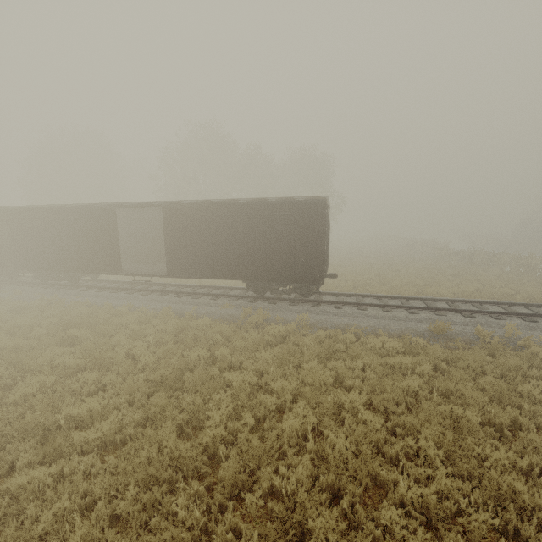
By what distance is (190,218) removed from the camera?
1302cm

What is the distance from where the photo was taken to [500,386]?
6664 millimetres

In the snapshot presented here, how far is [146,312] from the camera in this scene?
12914 mm

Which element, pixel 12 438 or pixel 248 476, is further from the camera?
pixel 12 438

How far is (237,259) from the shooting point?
12.8 m

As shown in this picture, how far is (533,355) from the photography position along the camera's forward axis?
8.05 metres

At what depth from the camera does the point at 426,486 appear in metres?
4.72

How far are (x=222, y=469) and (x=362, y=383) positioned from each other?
15.2ft

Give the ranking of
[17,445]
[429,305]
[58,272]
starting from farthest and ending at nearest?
[58,272], [429,305], [17,445]

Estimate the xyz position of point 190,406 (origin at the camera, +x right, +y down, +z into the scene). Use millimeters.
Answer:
(-1857, 3121, 6223)

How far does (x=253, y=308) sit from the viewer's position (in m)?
12.8

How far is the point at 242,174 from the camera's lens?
32562 millimetres

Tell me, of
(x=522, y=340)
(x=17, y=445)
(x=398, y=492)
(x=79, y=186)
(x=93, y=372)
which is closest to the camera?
(x=398, y=492)

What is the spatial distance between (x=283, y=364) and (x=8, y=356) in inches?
343

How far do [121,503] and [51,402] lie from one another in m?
3.42

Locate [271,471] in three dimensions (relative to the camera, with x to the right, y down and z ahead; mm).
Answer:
(7, 3268, 4422)

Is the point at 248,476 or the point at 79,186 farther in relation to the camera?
the point at 79,186

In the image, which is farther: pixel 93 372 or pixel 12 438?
pixel 93 372

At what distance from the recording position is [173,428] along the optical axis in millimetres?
5438

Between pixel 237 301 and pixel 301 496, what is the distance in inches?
393

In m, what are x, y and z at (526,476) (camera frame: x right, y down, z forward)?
(4.60, 3.70, 4.88)
